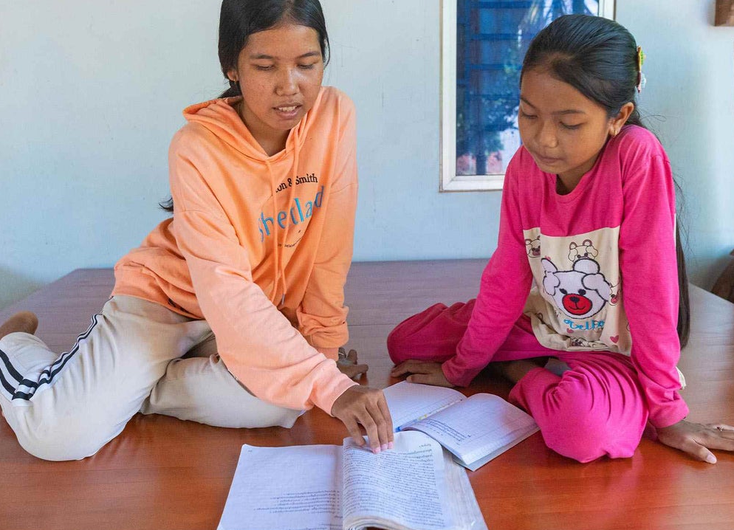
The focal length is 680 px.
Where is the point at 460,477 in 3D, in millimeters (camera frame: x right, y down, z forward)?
(157, 355, 1140)

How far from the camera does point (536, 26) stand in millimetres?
2361

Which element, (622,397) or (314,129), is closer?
(622,397)

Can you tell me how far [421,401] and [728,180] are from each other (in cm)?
175

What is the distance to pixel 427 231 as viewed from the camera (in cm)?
253

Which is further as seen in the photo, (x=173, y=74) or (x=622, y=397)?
(x=173, y=74)

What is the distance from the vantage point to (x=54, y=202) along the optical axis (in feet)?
7.91

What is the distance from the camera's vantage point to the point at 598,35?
1.13 metres

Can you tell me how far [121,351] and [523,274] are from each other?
0.83 meters

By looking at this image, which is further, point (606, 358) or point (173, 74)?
point (173, 74)

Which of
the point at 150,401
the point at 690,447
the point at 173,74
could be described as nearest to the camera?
the point at 690,447

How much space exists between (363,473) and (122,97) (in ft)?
5.79

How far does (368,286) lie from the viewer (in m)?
2.29

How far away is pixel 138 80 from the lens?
7.62ft

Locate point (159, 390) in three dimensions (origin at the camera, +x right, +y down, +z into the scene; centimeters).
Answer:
(-43, 26, 143)

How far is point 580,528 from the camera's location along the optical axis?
3.31 ft

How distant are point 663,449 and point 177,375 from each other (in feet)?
3.14

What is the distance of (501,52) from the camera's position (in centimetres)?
236

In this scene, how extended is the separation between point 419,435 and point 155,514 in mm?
461

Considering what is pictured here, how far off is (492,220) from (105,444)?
1625 millimetres

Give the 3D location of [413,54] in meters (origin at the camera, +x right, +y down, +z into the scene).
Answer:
(0.16, -0.74, 2.35)

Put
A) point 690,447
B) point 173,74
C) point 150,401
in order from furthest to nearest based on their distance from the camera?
point 173,74
point 150,401
point 690,447

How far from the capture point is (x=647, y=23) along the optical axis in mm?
2353
